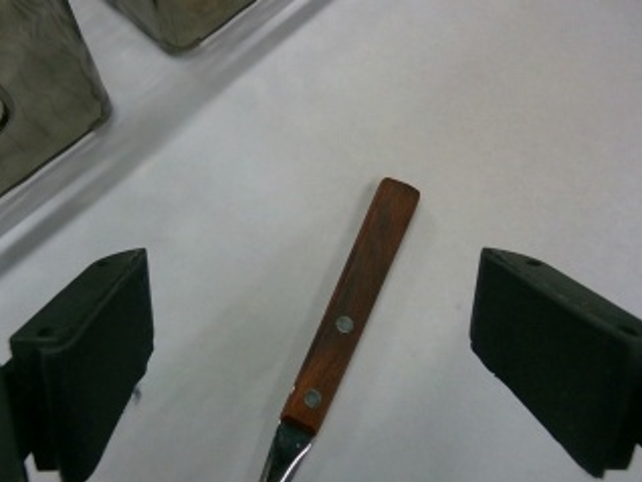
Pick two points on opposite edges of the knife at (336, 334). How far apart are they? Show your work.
Physical size ≈ 1.4 cm
Opposite edges: (319, 327), (356, 343)
Size in the image = √((356 - 319)² + (343 - 327)²) = 40 px
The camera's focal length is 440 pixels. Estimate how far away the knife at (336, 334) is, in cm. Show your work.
Distance from the camera = focal length × physical size / size in the image = 440 × 1.4 / 40 = 15.4 cm
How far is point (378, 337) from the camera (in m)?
0.16
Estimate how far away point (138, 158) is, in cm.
17.7
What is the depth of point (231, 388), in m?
0.15
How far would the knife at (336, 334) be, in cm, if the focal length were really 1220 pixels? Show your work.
Distance from the camera = focal length × physical size / size in the image = 1220 × 1.4 / 40 = 42.7 cm
